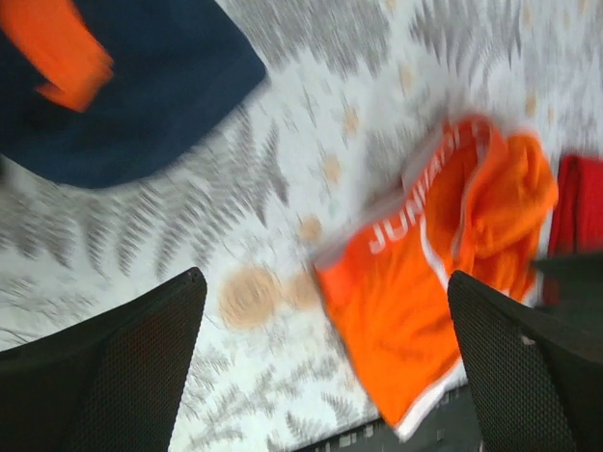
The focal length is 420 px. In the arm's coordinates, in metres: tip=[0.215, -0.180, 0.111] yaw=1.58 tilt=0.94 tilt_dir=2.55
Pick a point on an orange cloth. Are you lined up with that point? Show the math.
Orange cloth: at (460, 221)
Going straight down, the gripper lands at: (214, 236)
Offset right in the image ≈ 0.193 m
Offset up in the image ≈ -0.004 m
Image right, in the arm's axes = (cos(yaw), sin(yaw)) = (cos(1.58), sin(1.58)) = (-0.009, 1.000)
Image up, in the arm's axes = (-sin(yaw), cos(yaw)) = (-1.000, -0.009)
Move = offset right × image right + offset up × image up = 0.193 × (-0.009, 1.000) + (-0.004) × (-1.000, -0.009) = (0.002, 0.193) m
New position = tip + move = (0.215, -0.180) + (0.002, 0.193) = (0.217, 0.013) m
Distance to move = √(0.002² + 0.193²) = 0.193 m
Lined up (within 0.02 m)? 0.193 ≥ 0.02, so no
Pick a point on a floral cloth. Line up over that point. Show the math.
Floral cloth: at (390, 59)
Going straight down, the gripper lands at: (214, 236)
Offset right in the image ≈ 0.131 m
Offset up in the image ≈ 0.115 m
Image right, in the arm's axes = (cos(yaw), sin(yaw)) = (cos(1.58), sin(1.58)) = (-0.009, 1.000)
Image up, in the arm's axes = (-sin(yaw), cos(yaw)) = (-1.000, -0.009)
Move = offset right × image right + offset up × image up = 0.131 × (-0.009, 1.000) + 0.115 × (-1.000, -0.009) = (-0.116, 0.130) m
New position = tip + move = (0.215, -0.180) + (-0.116, 0.130) = (0.099, -0.050) m
Distance to move = √((-0.116)² + 0.130²) = 0.174 m
Already lined up (within 0.02 m)? 0.174 ≥ 0.02, so no
